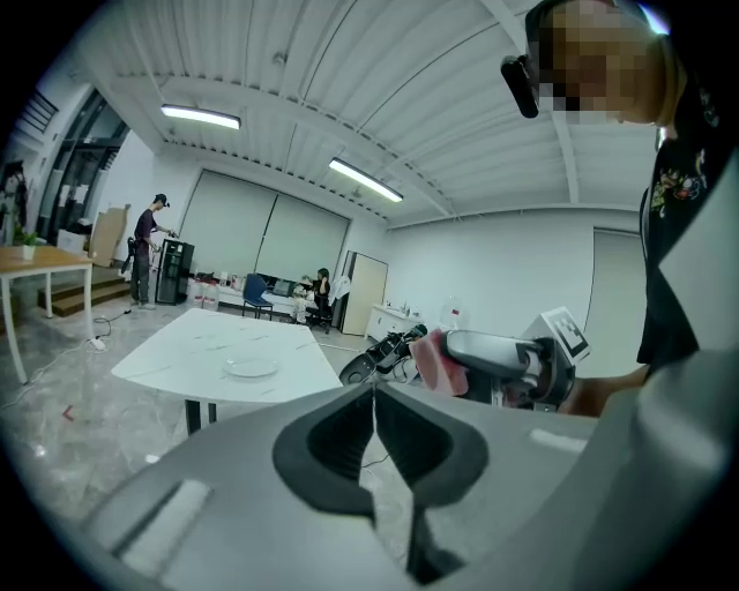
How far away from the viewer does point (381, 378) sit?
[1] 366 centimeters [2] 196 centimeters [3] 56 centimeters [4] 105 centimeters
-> [2]
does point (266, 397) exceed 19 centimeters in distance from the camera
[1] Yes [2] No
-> [1]
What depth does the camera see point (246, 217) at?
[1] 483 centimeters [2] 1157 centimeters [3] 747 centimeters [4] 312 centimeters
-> [4]
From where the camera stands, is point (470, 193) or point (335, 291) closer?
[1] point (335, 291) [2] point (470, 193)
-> [2]
